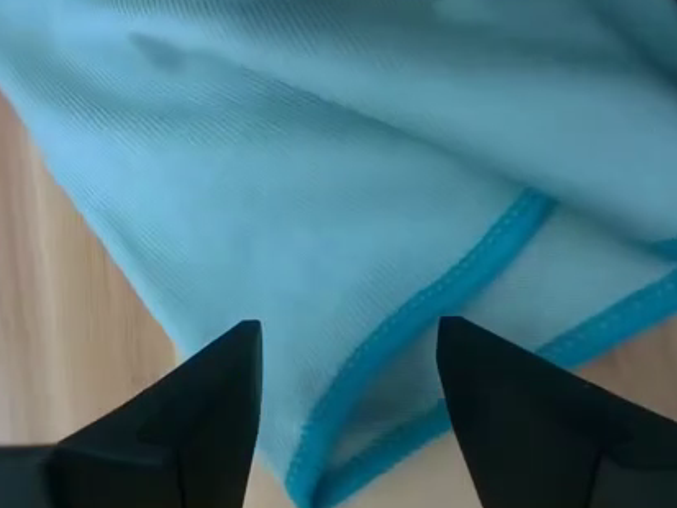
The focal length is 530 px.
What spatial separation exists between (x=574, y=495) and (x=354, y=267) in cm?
7.0

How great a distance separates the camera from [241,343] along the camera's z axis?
0.09 metres

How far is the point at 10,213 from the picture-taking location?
164mm

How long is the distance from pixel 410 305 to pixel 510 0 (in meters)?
0.07

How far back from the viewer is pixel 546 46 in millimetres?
113

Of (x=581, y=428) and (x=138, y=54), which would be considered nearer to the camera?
(x=581, y=428)

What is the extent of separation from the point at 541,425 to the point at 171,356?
0.10 meters

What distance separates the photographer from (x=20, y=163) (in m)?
0.16

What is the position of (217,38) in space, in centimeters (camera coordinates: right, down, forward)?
(-3.1, -5.5, 13.2)

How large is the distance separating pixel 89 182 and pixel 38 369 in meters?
0.06

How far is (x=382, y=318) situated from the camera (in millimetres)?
123

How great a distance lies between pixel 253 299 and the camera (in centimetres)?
13.4

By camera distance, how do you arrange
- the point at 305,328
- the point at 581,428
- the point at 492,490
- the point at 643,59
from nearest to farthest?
the point at 581,428 < the point at 492,490 < the point at 643,59 < the point at 305,328

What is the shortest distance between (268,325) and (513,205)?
64 millimetres

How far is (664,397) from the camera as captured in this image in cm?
10.6

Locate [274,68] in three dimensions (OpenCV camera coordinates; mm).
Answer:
(-16, -45, 128)

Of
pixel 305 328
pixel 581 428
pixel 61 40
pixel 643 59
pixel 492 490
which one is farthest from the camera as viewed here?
pixel 61 40

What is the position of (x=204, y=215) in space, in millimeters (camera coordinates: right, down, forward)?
(-36, -10, 138)

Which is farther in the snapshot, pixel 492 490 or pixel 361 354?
pixel 361 354

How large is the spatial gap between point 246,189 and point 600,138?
3.13 inches

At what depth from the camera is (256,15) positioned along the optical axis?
12.9 cm

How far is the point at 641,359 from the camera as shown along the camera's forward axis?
108mm

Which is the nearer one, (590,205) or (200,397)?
(200,397)
